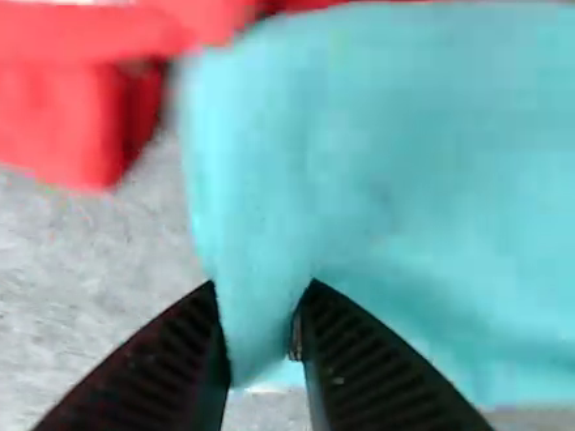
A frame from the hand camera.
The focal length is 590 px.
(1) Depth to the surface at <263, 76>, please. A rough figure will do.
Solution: I'd estimate 13 cm.
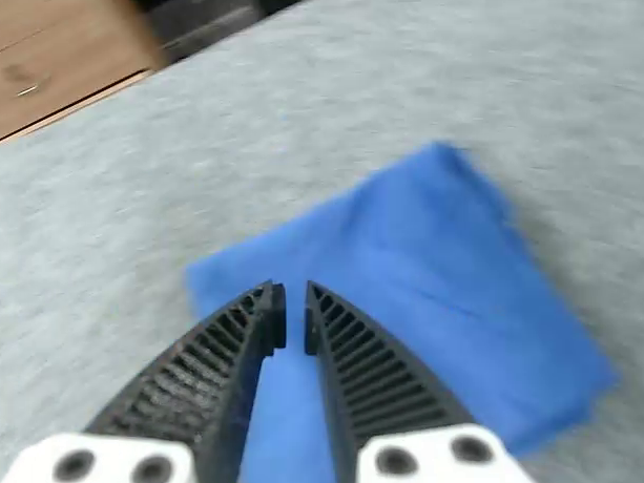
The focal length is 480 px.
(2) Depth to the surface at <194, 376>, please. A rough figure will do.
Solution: I'd estimate 10 cm.
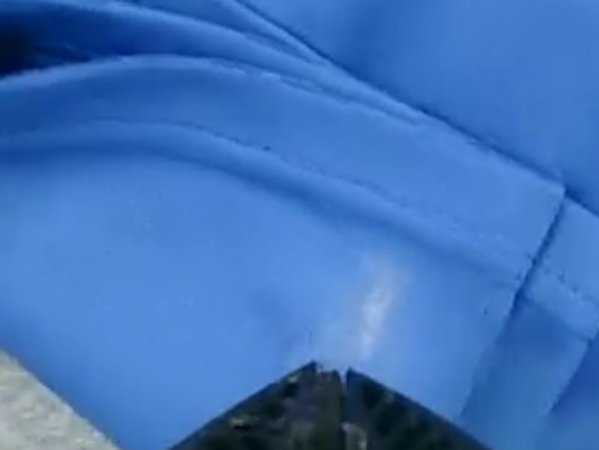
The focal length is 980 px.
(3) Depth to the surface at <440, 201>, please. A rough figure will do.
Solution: I'd estimate 15 cm.
